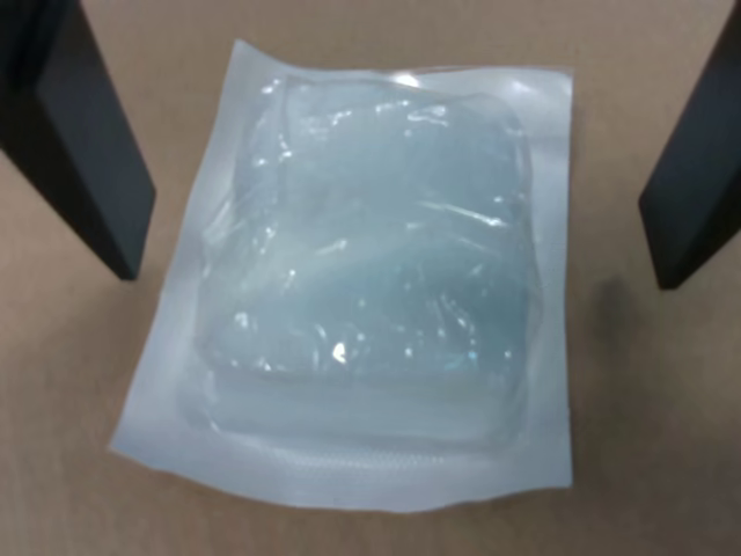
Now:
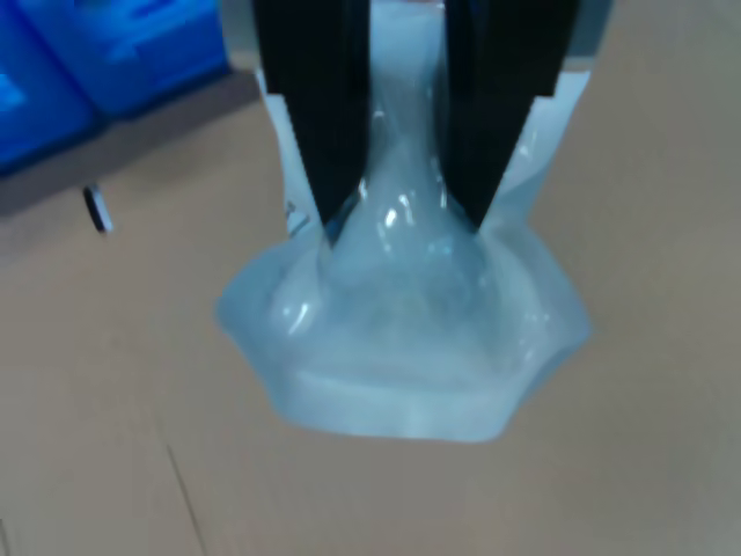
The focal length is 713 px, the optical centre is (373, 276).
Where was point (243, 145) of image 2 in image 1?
out of view
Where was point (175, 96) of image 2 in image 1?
out of view
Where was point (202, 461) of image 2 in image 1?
out of view
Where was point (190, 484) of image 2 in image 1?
out of view
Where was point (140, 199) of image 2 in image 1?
out of view
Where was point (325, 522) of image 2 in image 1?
out of view
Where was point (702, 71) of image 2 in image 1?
out of view
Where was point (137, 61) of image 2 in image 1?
out of view
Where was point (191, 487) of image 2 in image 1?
out of view
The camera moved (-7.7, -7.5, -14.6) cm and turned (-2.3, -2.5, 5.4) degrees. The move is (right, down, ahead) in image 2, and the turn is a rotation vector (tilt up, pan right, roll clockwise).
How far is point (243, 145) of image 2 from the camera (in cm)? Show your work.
Same point in image 1: out of view, so can't triangulate
Estimated depth ~ 34.3 cm
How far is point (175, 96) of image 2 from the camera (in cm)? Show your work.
Same point in image 1: out of view, so can't triangulate
Estimated depth ~ 35.7 cm
